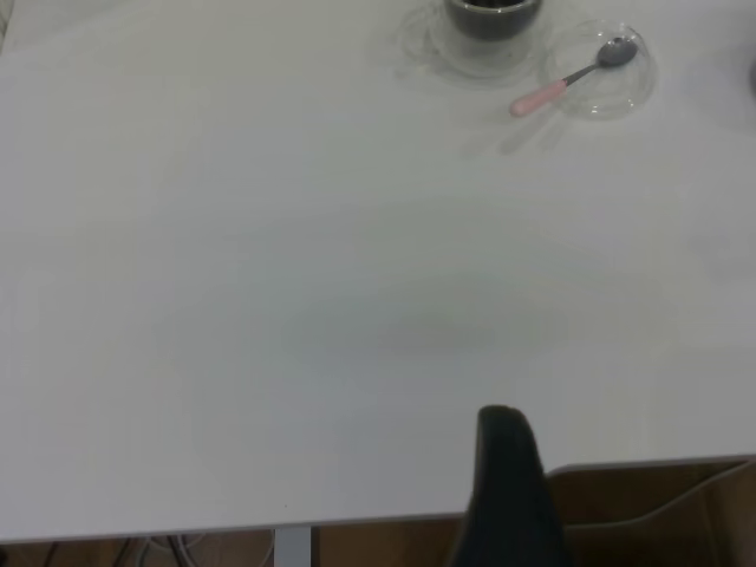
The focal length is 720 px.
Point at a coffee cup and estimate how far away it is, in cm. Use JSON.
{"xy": [490, 18], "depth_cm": 52.9}
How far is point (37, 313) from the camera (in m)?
0.530
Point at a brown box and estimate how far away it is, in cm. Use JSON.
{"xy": [660, 509], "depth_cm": 115.1}
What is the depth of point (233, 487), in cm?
46.6
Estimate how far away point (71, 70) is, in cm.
62.8
